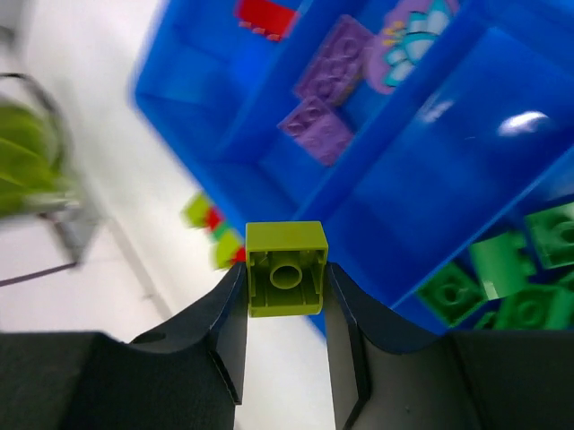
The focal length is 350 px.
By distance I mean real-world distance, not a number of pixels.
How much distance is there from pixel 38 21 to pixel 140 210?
1.159ft

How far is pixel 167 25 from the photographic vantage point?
0.832 feet

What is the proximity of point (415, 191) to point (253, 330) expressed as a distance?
20.9cm

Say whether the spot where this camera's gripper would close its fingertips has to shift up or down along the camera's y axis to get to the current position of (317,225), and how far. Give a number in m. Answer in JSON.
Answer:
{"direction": "up", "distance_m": 0.019}

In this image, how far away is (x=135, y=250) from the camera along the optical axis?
44.5 cm

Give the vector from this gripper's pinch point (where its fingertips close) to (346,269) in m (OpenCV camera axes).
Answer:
(0.045, 0.018, 0.132)

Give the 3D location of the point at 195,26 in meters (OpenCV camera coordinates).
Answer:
(-0.075, -0.147, 0.267)

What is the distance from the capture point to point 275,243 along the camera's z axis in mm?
133

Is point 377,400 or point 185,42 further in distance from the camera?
point 185,42

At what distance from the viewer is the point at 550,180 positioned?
200 millimetres

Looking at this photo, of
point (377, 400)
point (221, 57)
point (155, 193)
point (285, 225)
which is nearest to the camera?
point (377, 400)

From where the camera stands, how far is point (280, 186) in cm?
30.6

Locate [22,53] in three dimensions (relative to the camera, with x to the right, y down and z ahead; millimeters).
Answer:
(-432, -265, 557)

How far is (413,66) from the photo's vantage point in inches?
7.45

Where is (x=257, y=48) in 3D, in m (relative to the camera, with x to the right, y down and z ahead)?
(-0.031, -0.149, 0.307)

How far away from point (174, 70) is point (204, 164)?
91 mm

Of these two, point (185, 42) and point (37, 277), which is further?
point (37, 277)

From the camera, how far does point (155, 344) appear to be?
67 mm

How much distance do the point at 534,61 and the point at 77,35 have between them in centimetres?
52.7

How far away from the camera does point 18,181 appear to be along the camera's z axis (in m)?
0.12

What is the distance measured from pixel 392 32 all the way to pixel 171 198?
0.28 meters

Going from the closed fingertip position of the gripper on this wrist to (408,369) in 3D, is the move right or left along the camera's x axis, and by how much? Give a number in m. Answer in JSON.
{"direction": "right", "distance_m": 0.018}

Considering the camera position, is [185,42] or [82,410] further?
[185,42]

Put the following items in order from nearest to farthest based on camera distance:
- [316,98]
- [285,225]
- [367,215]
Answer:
1. [285,225]
2. [316,98]
3. [367,215]

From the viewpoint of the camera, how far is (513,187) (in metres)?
0.21

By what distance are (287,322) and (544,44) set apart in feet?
0.90

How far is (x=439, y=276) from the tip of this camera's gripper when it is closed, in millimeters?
126
